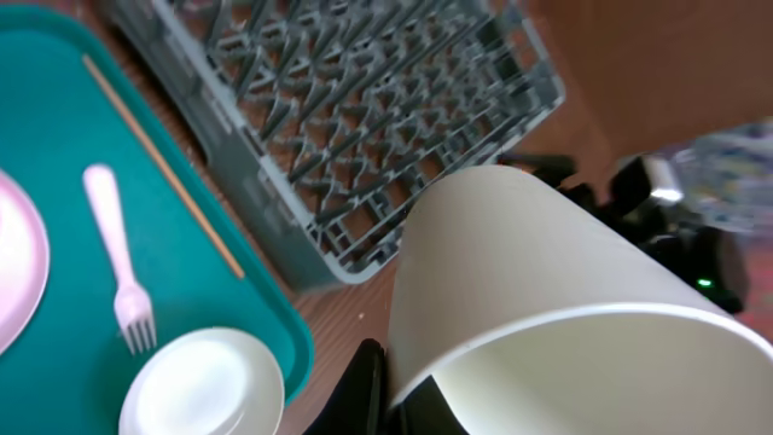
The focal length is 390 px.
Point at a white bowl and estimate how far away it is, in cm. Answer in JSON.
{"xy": [208, 387], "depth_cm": 32.1}
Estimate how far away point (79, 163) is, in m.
0.325
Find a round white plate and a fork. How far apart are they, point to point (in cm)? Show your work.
Round white plate: at (25, 254), depth ≈ 28.3 cm
Fork: at (133, 306), depth ≈ 32.1 cm
Gap in the image plane ≈ 7.1 cm
Depth gap = 32.1 - 28.3 = 3.8 cm
Straight-line distance = √(gap in the image plane² + depth gap²) = √(7.1² + 3.8²) = 8.1 cm
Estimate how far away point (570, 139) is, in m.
0.762
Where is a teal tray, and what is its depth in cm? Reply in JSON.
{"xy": [68, 366], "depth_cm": 29.6}
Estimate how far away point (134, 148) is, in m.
0.350
